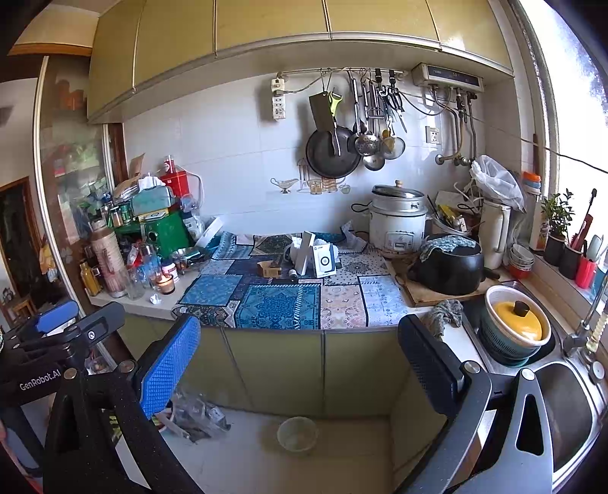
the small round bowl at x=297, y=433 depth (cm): 84
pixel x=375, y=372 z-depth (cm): 74
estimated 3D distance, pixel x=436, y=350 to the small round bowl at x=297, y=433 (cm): 111
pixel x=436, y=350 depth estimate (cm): 7
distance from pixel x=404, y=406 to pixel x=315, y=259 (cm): 69
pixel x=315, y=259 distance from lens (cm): 80
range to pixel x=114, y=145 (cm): 96
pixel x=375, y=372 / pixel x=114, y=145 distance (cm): 175
